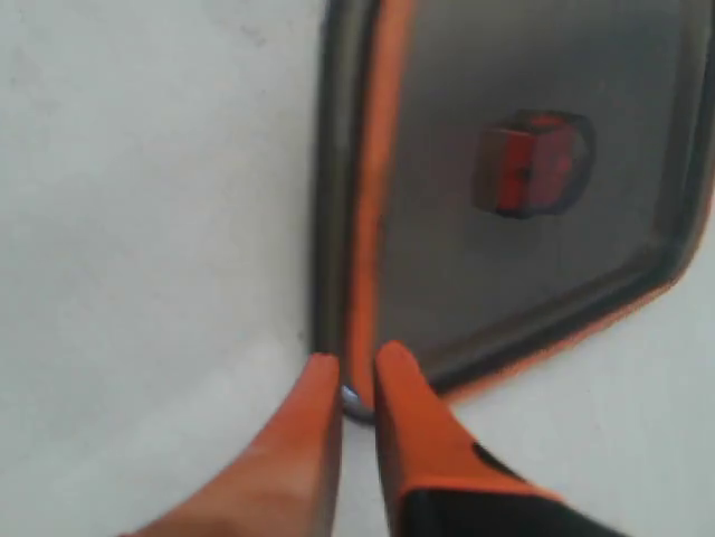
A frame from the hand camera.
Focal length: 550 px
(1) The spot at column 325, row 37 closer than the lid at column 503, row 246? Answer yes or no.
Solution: Yes
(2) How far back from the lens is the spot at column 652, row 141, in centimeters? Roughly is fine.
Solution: It's about 26cm away.
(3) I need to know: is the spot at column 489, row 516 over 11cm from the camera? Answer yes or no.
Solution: No
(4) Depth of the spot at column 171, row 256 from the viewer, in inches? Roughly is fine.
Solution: Looks like 6in.
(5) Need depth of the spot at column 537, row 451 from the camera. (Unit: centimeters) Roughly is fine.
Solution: 25cm.
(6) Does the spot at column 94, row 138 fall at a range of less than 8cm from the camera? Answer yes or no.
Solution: No
